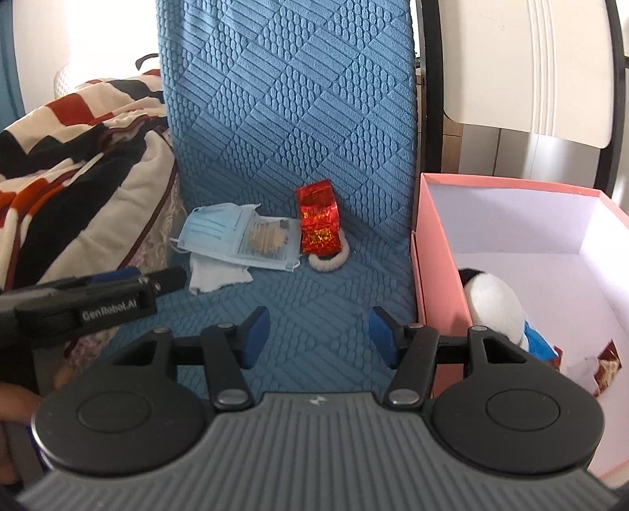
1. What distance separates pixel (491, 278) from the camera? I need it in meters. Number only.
0.180
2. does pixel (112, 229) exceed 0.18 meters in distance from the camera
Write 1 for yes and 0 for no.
1
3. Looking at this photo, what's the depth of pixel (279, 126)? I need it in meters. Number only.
0.359
